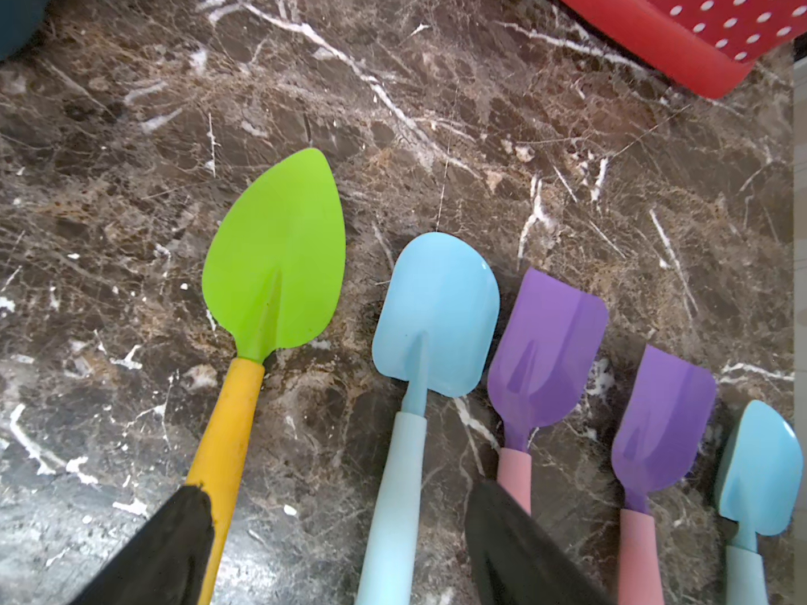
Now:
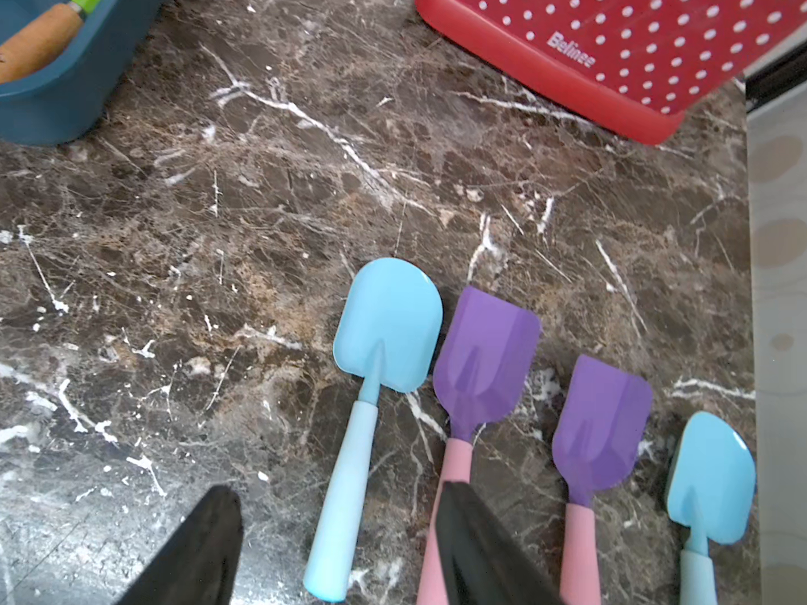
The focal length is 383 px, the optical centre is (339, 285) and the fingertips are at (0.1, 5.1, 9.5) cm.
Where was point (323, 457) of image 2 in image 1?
[361, 480]
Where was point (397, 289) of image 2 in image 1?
[448, 271]
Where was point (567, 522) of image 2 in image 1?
[623, 529]
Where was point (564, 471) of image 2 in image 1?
[620, 473]
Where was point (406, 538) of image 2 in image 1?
[456, 564]
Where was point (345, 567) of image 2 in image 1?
out of view
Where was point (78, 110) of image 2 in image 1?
[6, 17]
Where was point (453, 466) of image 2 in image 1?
[512, 480]
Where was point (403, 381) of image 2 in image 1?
[454, 383]
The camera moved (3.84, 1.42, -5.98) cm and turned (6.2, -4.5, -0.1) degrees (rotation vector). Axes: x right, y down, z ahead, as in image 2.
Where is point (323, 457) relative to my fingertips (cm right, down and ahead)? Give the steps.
Match in image 1: (361, 480)
Lens distortion: small
With the camera's turn undone = (361, 480) rotated by (-6.2, 4.5, 0.1) degrees = (393, 537)
Parallax in y = 537 − 457 = 80 px
Pixels from centre = 537 − 285 = 252 px
Depth = (focal length × move down − pixels from centre × move ahead) / parallax = (383 × 1.42 − 252 × (-5.98)) / 80 = (543.86 − (-1506.96)) / 80 = 2050.82 / 80 = 25.6 cm
Right of the camera ≈ -1.0 cm
Down from the camera ≈ 10.8 cm
Offset = (right, down, depth) − fingertips = (-1.0, 10.8, 25.6) − (0.1, 5.1, 9.5) = (-1.1, 5.7, 16.1) cm
Would the fingertips close on that exact spot? no
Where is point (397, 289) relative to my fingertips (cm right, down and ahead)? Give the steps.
Match in image 1: (448, 271)
Lens distortion: small
With the camera's turn undone = (448, 271) rotated by (-6.2, 4.5, 0.1) degrees = (482, 313)
Parallax in x = 482 − 397 = 85 px
Pixels from centre = 482 − 339 = 143 px
Depth = (focal length × move right − pixels from centre × move ahead) / parallax = (383 × 3.84 − 143 × (-5.98)) / 85 = (1470.72 − (-855.14)) / 85 = 2325.86 / 85 = 27.4 cm
Right of the camera = (x − centre x) × depth / focal length = (397 − 339) × 27.4 / 383 = 4.1 cm
Down from the camera = (y − centre y) × depth / focal length = (289 − 285) × 27.4 / 383 = 0.3 cm
Offset = (right, down, depth) − fingertips = (4.1, 0.3, 27.4) − (0.1, 5.1, 9.5) = (4.0, -4.8, 17.9) cm
Would the fingertips close on that exact spot? no
